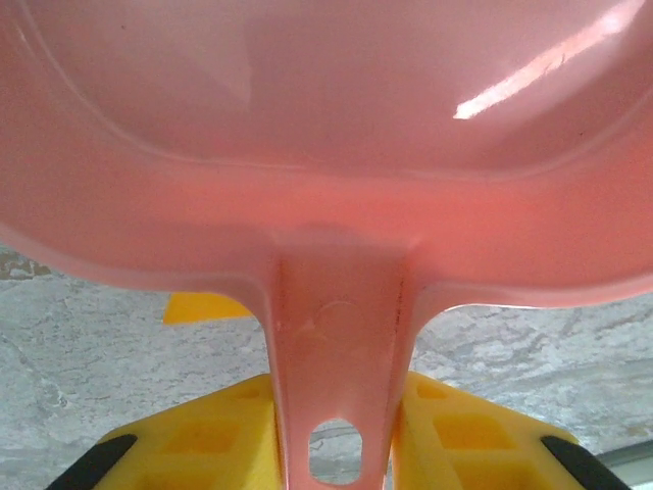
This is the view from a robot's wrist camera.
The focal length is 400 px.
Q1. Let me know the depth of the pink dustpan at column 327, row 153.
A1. 0.081 m

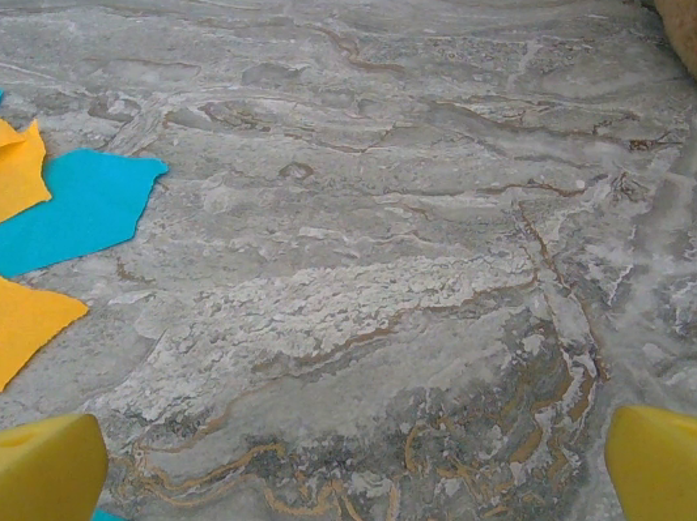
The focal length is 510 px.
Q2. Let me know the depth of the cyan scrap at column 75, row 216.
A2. 0.208 m

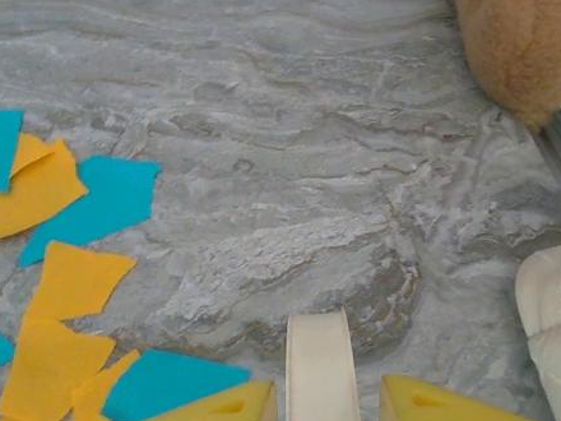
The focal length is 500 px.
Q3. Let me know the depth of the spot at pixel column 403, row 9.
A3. 0.471 m

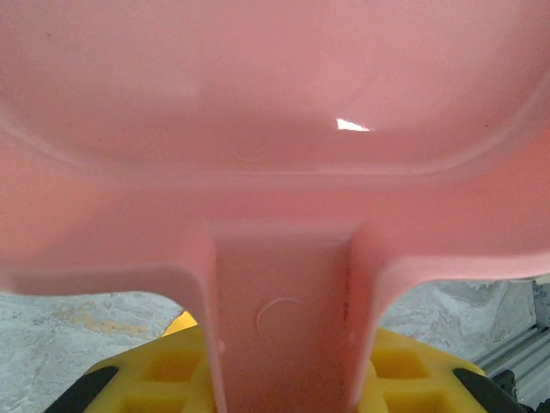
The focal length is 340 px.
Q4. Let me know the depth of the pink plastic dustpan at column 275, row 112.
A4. 0.074 m

